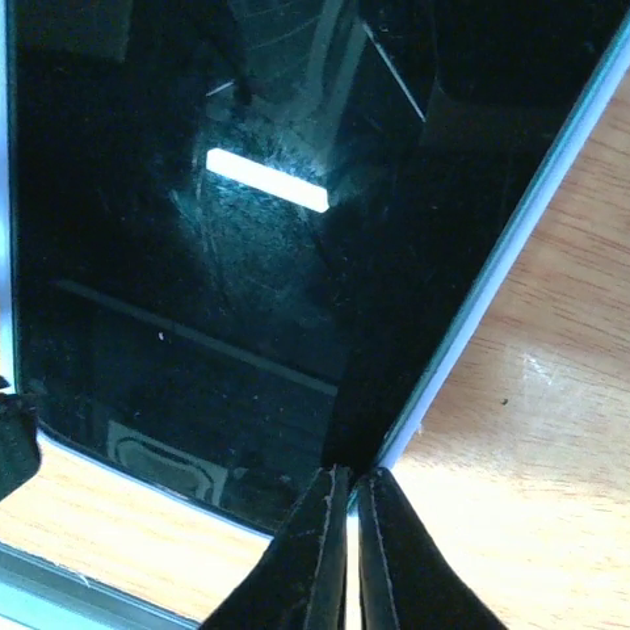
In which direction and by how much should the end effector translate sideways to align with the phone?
1.2 centimeters left
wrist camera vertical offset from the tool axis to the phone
5.3 centimeters up
